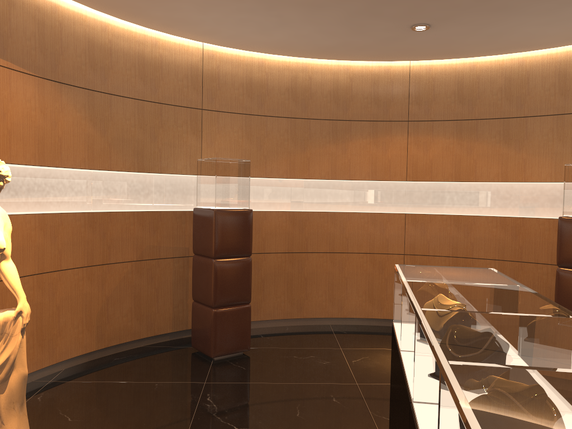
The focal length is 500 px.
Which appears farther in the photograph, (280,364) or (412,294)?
(280,364)

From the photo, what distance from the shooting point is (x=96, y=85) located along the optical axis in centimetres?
470

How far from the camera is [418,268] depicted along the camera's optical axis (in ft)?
9.77

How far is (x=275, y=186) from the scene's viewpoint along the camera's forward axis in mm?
6067

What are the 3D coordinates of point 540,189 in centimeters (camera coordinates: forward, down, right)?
(559, -29, 288)

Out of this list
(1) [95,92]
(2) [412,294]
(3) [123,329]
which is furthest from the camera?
(3) [123,329]

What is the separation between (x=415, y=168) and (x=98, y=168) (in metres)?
3.70

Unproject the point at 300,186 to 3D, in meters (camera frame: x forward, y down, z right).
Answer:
(6.16, -0.34, 0.18)

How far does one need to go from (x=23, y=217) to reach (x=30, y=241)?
22 centimetres

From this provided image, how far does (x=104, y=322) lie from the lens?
16.0 feet

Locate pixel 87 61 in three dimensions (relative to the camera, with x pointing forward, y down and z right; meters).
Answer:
(4.60, -1.42, -1.85)

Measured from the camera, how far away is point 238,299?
196 inches

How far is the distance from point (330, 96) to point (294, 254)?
6.61 ft

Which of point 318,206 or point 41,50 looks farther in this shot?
point 318,206

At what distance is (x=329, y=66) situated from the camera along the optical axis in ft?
20.2

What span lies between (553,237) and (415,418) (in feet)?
14.8

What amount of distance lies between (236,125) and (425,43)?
2.28 m

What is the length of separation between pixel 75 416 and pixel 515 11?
490cm

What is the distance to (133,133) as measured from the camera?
5053 millimetres

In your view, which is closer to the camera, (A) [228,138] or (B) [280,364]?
(B) [280,364]

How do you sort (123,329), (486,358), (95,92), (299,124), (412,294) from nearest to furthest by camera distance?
(486,358) < (412,294) < (95,92) < (123,329) < (299,124)

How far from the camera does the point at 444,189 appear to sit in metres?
6.08

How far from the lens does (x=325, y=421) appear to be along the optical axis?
3.63 meters
